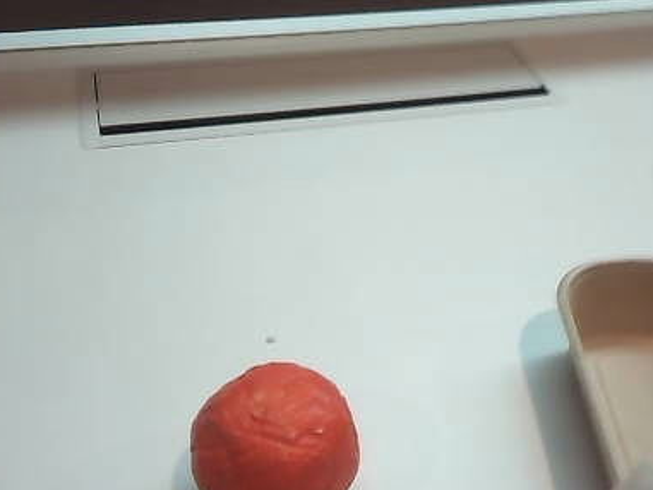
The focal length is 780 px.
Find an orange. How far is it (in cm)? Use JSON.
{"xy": [273, 436], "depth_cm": 31.2}
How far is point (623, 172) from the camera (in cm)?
59.4
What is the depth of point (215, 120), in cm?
60.4
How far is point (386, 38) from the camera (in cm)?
72.8
